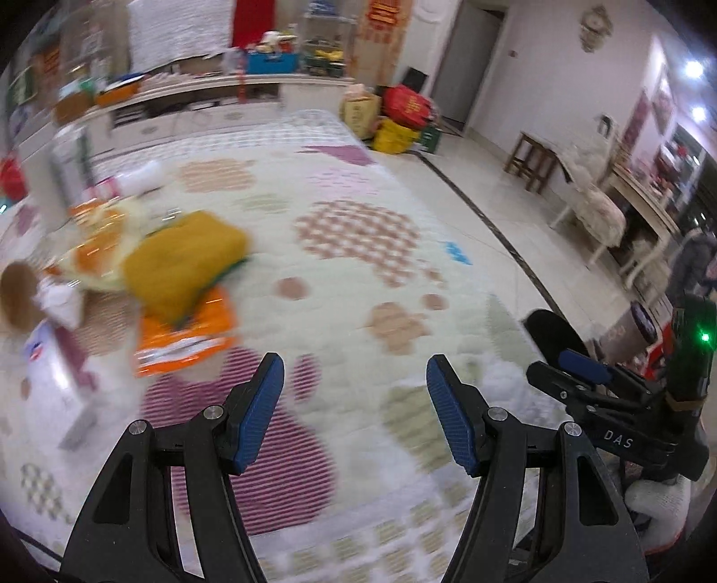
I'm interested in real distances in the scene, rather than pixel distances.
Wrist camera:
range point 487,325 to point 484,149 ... 3249 mm.
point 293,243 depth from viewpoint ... 257 mm.
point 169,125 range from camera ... 1130 mm.
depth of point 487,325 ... 240 mm.
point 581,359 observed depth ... 185 mm.
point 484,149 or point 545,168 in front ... Point 545,168.
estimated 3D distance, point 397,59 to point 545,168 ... 1695 mm.
